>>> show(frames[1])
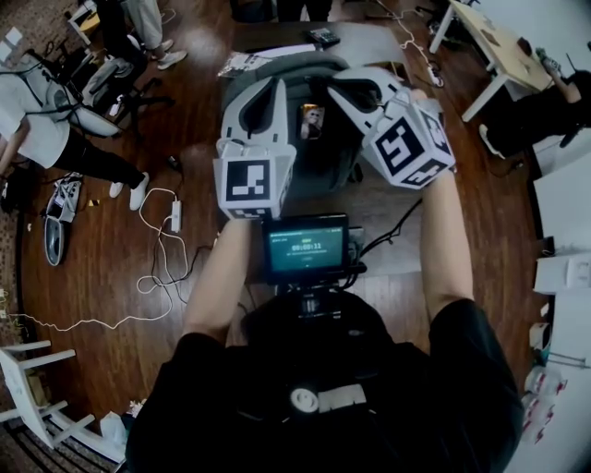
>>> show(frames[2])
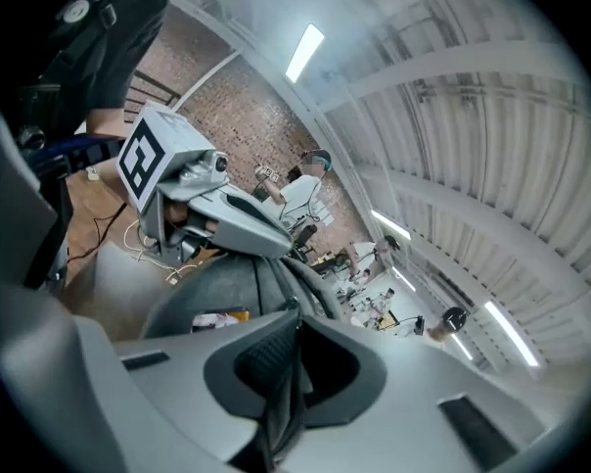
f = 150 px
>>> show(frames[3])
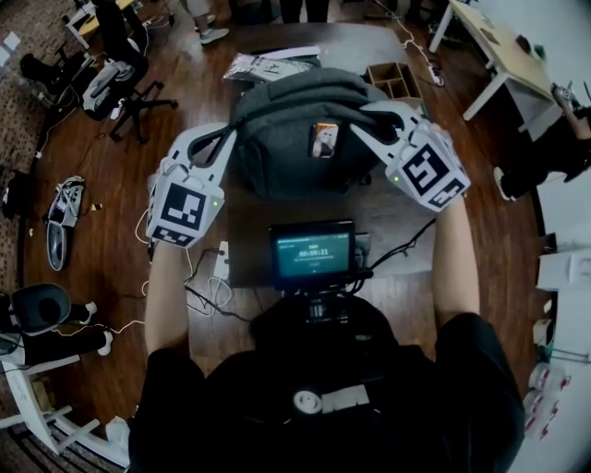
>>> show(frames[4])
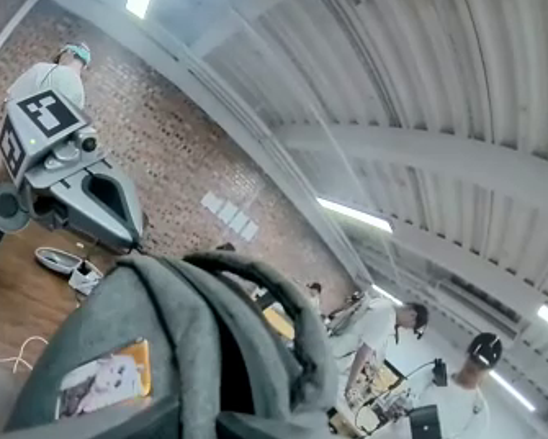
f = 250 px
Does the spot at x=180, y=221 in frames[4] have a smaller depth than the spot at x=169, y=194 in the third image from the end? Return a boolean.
false
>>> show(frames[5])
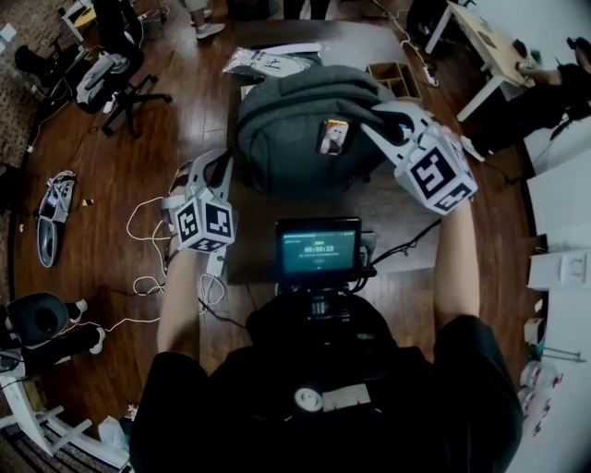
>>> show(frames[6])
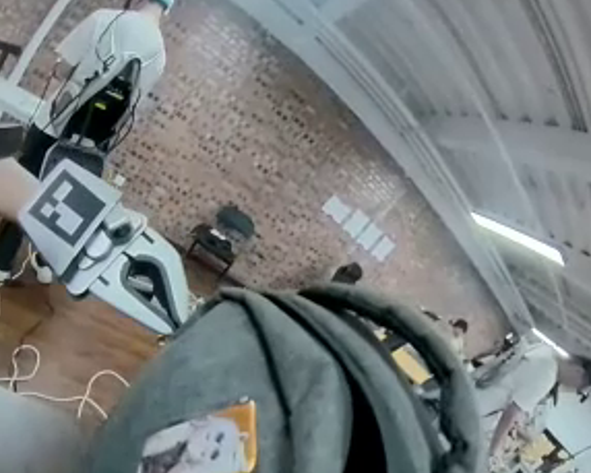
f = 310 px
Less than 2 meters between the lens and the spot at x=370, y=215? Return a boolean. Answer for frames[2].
false
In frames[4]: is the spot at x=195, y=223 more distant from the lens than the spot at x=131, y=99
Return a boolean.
true
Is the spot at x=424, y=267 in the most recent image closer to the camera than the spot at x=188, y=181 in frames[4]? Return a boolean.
false
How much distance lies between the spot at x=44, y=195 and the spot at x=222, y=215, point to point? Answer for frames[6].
roughly 3.33 meters
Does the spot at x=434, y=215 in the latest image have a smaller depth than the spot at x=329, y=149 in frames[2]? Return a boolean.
false
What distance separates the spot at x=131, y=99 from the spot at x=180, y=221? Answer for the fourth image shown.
roughly 1.86 meters
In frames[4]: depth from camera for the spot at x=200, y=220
roughly 3.77 meters
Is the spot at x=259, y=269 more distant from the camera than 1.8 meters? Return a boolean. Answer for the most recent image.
true
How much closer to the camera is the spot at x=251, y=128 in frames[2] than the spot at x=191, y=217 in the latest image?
0.81 meters
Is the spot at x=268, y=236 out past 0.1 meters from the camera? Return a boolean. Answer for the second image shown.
true
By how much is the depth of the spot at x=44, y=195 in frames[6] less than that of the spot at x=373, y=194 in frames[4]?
3.36 meters
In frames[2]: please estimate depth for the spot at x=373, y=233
roughly 4.38 meters
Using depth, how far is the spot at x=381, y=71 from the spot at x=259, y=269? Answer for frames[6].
roughly 2.60 meters
